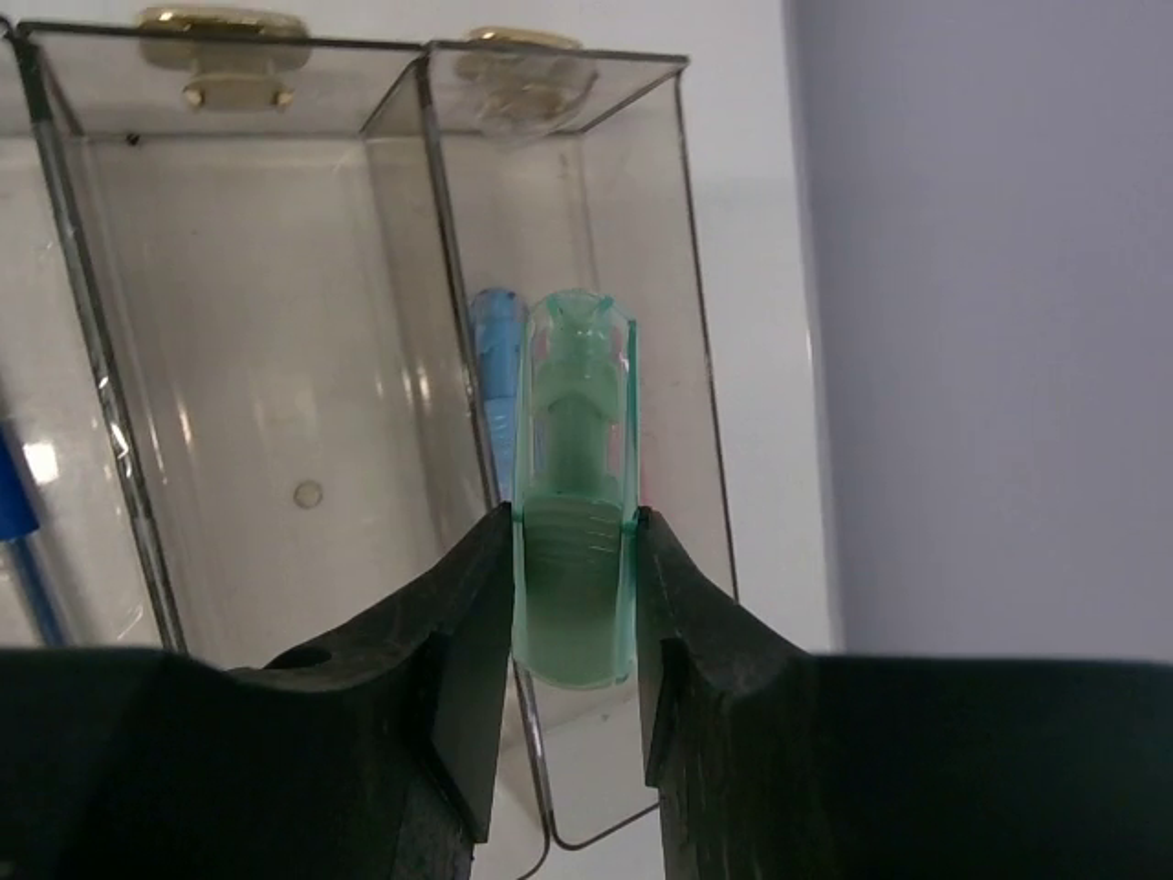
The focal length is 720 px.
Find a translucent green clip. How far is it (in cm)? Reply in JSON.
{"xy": [576, 466], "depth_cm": 13.4}
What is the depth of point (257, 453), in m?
0.218
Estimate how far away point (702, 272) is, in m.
0.300
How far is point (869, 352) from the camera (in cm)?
36.1
